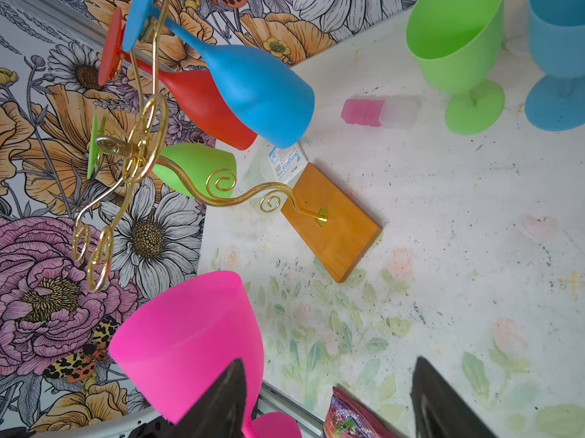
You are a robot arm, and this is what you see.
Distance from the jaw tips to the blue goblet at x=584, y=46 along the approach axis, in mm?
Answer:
164 millimetres
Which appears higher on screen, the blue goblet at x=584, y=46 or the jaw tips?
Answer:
the blue goblet at x=584, y=46
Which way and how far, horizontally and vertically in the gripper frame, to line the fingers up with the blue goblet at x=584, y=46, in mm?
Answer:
192 millimetres to the right and 120 millimetres up
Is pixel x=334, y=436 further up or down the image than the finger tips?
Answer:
down
